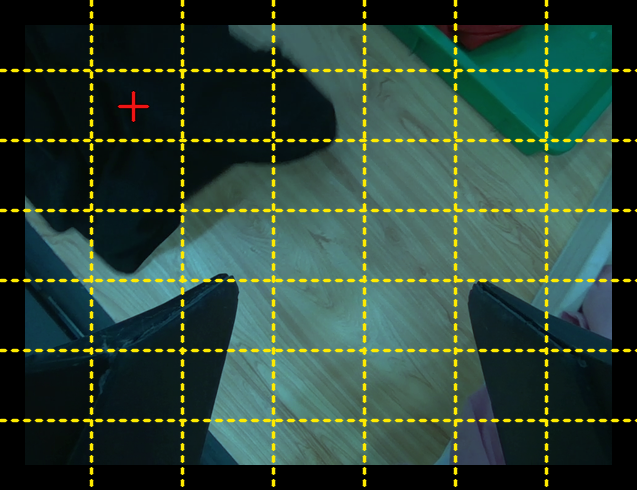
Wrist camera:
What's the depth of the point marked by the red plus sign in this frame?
The image puts the point marked by the red plus sign at a depth of 0.35 m.
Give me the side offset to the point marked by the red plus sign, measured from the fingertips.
The TCP must translate sideways to align with the point marked by the red plus sign, by 0.20 m to the left.
